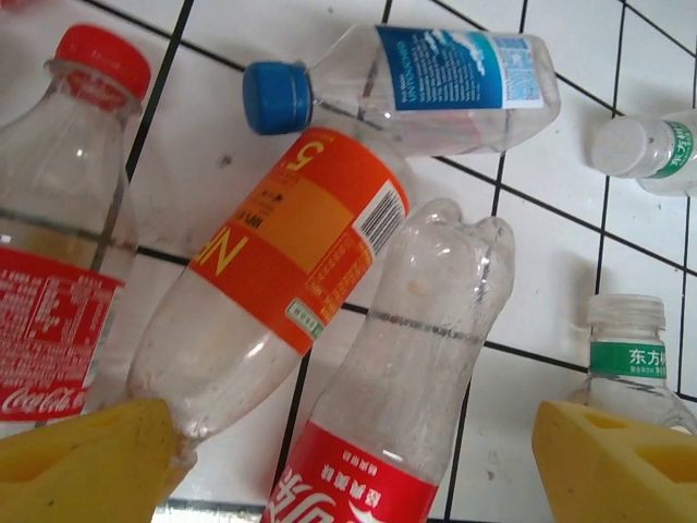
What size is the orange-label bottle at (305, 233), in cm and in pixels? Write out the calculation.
Actual span ≈ 7.4 cm
Edges: (246, 310), (369, 152)
Span in pixels = sqrt((369 - 246)^2 + (310 - 152)^2) = 200 px
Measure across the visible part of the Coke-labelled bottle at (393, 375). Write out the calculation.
Actual span ≈ 5.3 cm
Edges: (347, 354), (459, 407)
Span in pixels = sqrt((459 - 347)^2 + (407 - 354)^2) = 124 px
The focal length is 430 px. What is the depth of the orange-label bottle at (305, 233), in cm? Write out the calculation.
Distance from the camera = focal length * actual span / span in pixels = 430 * 7.4 / 200 = 15.9 cm
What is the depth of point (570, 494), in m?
0.080
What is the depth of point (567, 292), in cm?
28.9
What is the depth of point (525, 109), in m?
0.214
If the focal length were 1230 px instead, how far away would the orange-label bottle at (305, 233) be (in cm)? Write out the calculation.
Distance from the camera = focal length * actual span / span in pixels = 1230 * 7.4 / 200 = 45.5 cm
